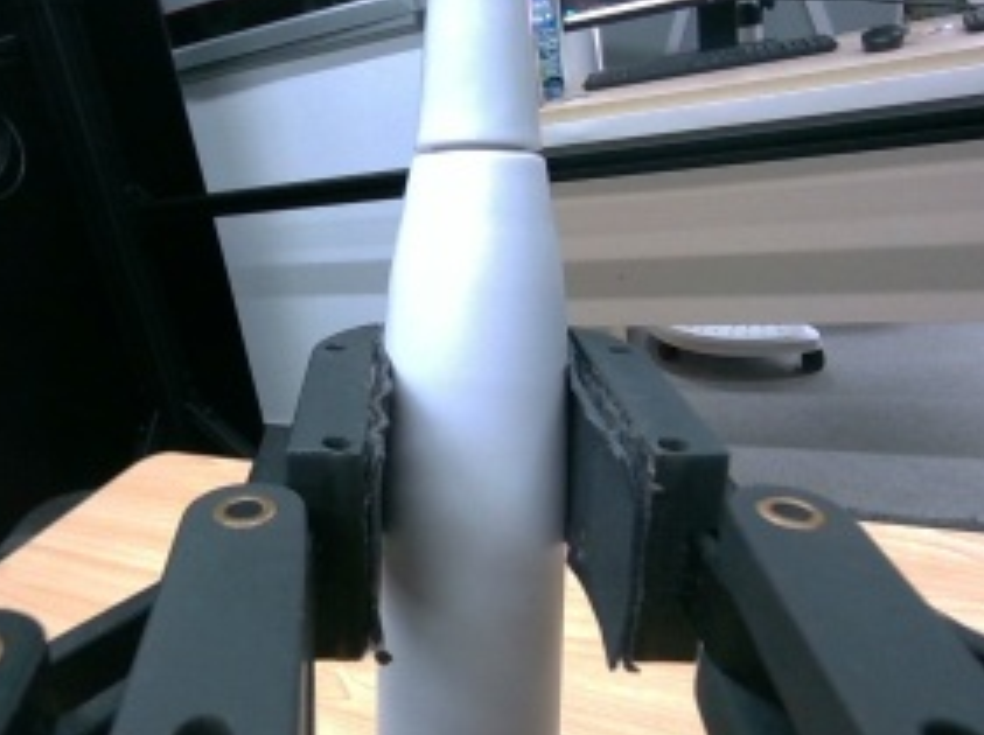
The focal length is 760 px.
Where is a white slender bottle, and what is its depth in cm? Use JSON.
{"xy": [474, 316], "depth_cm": 9.3}
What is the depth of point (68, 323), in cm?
155.1
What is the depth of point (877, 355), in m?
1.738
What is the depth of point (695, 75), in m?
1.374
